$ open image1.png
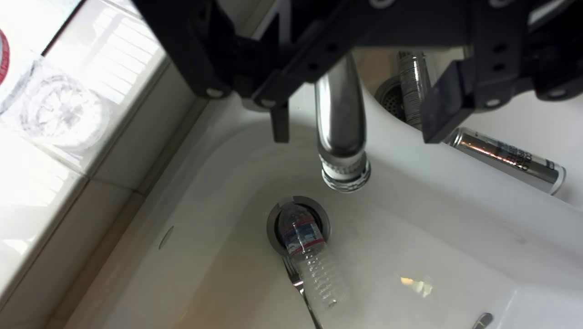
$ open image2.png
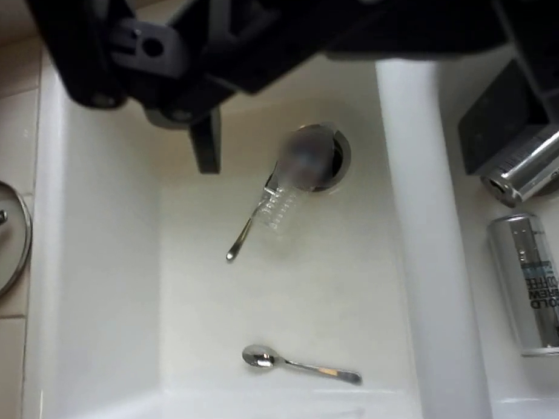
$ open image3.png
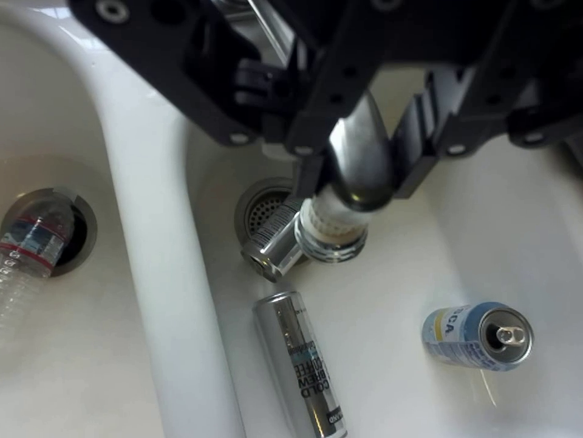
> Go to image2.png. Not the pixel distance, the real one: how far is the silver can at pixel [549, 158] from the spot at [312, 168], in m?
0.152 m
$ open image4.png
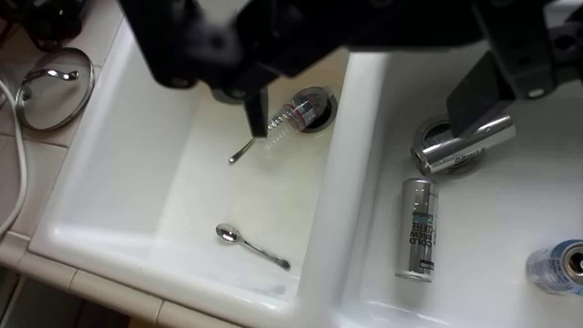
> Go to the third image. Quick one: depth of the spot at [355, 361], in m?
0.373 m
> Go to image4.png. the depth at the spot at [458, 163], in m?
0.346 m
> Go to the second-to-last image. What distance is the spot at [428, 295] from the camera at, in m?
0.397 m
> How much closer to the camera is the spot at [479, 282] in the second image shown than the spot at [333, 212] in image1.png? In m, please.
0.103 m
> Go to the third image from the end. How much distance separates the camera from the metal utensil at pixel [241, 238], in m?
0.356 m
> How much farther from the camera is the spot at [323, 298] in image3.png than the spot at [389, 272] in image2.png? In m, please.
0.055 m
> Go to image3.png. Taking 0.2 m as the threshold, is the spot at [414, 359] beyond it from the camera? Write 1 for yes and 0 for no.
1
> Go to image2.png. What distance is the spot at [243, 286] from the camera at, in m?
0.351 m
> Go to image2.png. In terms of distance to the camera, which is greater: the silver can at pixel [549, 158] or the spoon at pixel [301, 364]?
the spoon
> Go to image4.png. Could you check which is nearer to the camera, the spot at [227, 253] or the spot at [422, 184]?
the spot at [422, 184]
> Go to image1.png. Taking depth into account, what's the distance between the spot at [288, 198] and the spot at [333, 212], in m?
0.057 m
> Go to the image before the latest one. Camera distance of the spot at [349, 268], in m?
0.386 m
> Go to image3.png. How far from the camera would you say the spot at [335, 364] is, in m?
0.369 m
